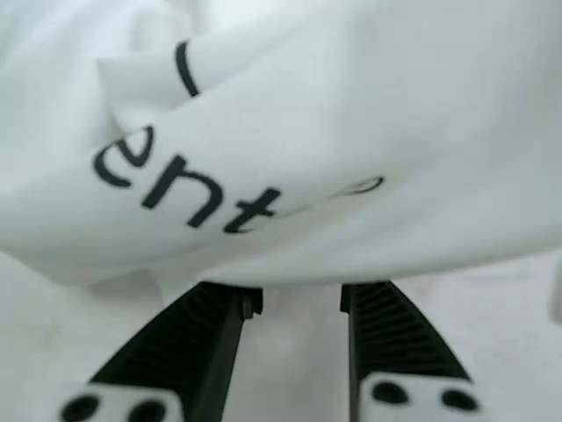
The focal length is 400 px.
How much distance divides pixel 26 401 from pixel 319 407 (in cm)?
12.3

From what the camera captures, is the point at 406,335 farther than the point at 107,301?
No

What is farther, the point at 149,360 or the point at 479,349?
the point at 479,349

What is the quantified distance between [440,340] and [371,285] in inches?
1.44

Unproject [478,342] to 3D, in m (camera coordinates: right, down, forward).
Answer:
(0.074, 0.050, 0.150)

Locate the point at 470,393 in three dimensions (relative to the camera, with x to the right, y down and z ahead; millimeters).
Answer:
(48, 47, 102)

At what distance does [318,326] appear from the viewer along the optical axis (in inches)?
5.97

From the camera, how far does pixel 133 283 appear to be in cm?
15.2

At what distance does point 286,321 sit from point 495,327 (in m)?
0.08

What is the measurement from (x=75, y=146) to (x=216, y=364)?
0.396 feet

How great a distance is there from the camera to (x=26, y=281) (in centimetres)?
15.3

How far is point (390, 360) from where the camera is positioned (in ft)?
0.38

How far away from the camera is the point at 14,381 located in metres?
0.17

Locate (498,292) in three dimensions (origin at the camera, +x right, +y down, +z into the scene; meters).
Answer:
(0.079, 0.030, 0.144)

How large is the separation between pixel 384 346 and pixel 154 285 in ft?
0.28

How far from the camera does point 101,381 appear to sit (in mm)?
110

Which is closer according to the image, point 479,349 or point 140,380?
point 140,380

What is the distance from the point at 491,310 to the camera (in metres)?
0.15

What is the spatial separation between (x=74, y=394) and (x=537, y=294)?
0.498 ft

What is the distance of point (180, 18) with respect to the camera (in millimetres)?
131

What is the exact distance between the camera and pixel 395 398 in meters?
0.10
